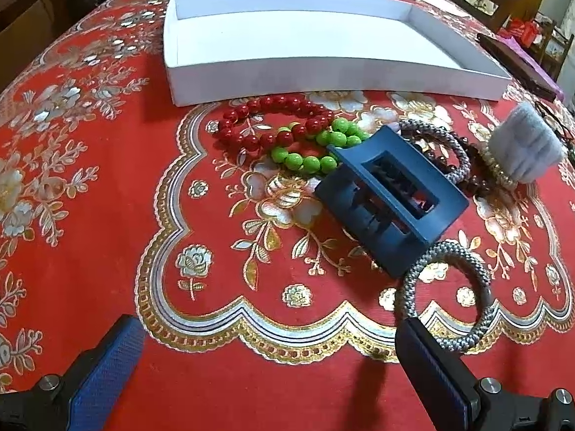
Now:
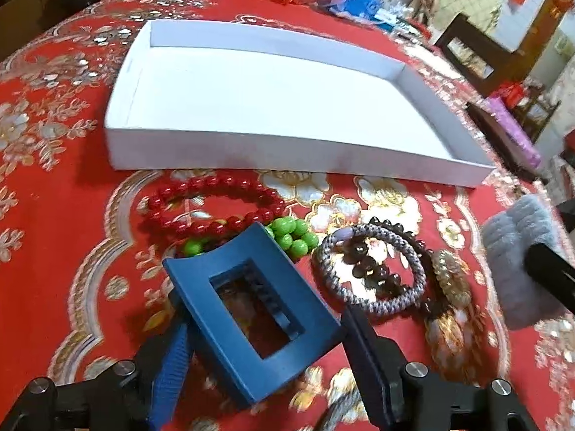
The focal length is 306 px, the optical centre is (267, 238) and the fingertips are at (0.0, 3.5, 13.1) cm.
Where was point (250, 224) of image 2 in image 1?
[313, 129]
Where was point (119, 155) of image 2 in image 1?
[181, 92]
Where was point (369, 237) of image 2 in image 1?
[414, 131]
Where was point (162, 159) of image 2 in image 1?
[218, 91]
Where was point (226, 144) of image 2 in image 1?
[273, 69]
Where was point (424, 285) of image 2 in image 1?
[469, 165]
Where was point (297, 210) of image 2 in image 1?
[344, 117]
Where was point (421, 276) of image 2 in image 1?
[464, 158]
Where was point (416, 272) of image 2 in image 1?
[459, 155]
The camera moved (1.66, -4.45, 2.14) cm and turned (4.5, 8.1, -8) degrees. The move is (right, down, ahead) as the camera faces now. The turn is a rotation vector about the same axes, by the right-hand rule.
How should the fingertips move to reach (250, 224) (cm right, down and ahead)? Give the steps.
In image 1: (313, 129)
Lens distortion: too large to triangulate
Estimated depth: about 16.2 cm
Right of the camera = (x - centre x) * depth / focal length = (250 - 267) * 16.2 / 306 = -0.9 cm
Down from the camera = (y - centre y) * depth / focal length = (224 - 238) * 16.2 / 306 = -0.7 cm
Offset = (right, down, depth) - fingertips = (-0.9, -0.7, 16.2) - (0.0, 3.5, 13.1) = (-0.9, -4.2, 3.1) cm
Between the fingers? no
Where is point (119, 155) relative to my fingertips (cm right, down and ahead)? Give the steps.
In image 1: (181, 92)
Lens distortion: too large to triangulate
Estimated depth: about 15.9 cm
Right of the camera: about -8.6 cm
Down from the camera: about -4.8 cm
Offset = (right, down, depth) - fingertips = (-8.6, -4.8, 15.9) - (0.0, 3.5, 13.1) = (-8.6, -8.3, 2.8) cm
Between the fingers? no
